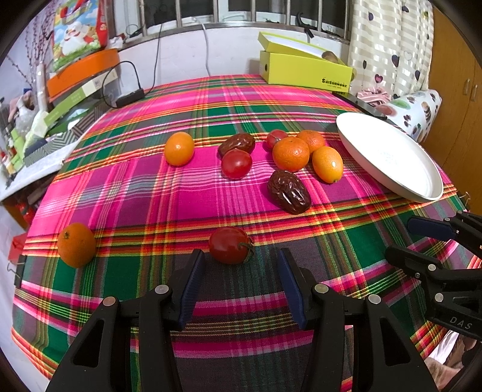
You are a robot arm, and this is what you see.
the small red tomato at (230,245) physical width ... 28mm
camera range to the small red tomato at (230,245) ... 111mm
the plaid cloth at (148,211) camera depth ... 154mm
